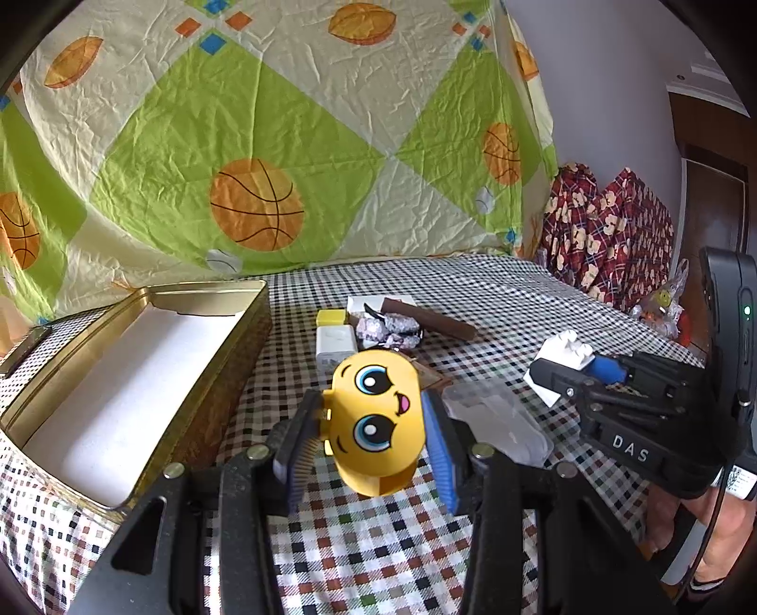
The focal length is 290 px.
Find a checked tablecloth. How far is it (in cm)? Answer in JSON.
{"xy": [379, 544], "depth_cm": 11.6}
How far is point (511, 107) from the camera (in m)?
0.502
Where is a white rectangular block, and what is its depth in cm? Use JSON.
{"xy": [334, 343], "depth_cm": 25.8}
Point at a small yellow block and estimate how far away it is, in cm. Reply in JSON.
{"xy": [331, 317], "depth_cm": 29.5}
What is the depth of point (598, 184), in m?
0.728
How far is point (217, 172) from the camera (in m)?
0.360
